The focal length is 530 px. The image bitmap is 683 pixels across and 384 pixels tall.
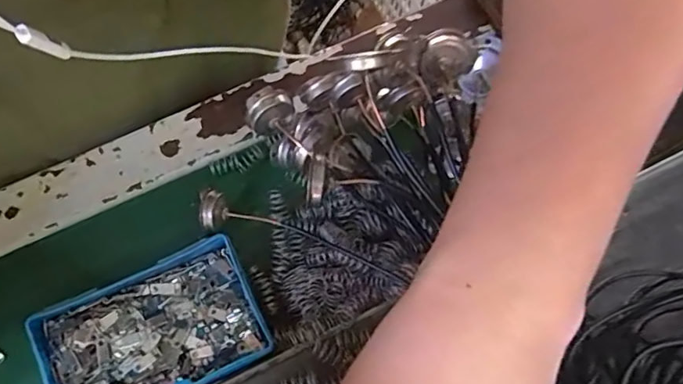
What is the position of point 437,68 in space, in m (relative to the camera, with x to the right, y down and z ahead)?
(0.048, -0.062, 0.276)

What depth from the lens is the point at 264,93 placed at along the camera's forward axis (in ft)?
0.89

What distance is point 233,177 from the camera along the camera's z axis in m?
0.32

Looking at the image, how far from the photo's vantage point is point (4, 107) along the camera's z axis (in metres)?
0.27

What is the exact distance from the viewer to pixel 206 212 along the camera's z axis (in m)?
0.29

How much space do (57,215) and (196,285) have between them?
0.315 feet

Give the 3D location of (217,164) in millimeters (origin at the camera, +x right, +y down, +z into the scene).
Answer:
(-77, -16, 322)

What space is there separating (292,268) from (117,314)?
0.10 metres

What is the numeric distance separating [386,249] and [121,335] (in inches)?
6.00

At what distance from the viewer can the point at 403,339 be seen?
0.17 metres

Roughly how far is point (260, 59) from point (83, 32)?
12.5 centimetres

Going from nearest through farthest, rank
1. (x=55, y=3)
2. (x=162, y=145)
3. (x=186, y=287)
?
1. (x=55, y=3)
2. (x=186, y=287)
3. (x=162, y=145)

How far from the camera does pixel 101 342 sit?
275 mm

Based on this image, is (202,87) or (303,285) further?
(202,87)

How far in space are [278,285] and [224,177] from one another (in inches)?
2.97

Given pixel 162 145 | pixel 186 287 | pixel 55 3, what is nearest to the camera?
pixel 55 3

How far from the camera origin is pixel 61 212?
1.001 ft

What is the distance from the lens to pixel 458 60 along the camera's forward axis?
0.891 feet

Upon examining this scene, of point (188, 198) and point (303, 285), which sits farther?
point (188, 198)

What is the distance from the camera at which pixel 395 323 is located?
180mm

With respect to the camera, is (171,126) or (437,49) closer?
(437,49)

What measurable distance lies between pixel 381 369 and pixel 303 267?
12.6 centimetres

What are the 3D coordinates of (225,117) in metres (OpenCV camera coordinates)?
(-0.074, -0.047, 0.335)
